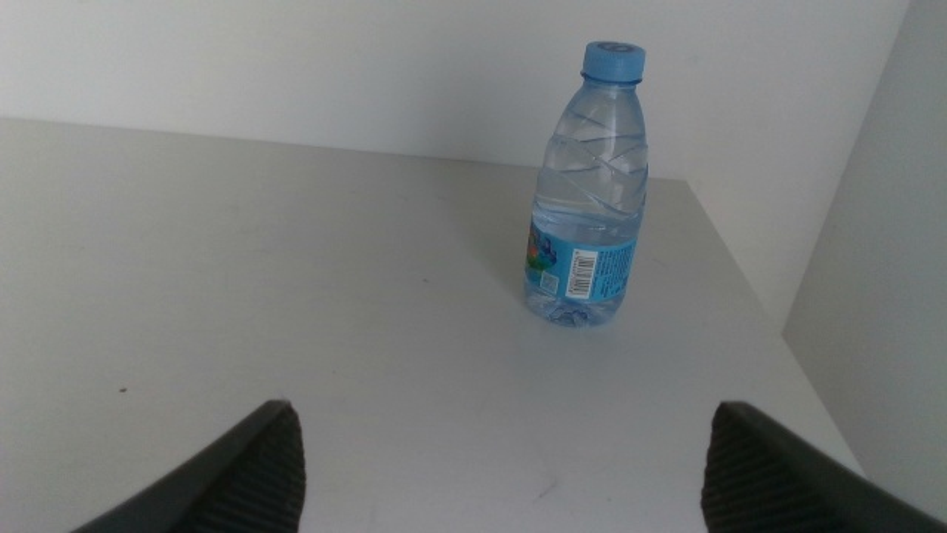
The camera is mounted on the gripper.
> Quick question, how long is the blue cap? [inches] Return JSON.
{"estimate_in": 1.2}
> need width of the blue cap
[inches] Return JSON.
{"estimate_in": 0.8}
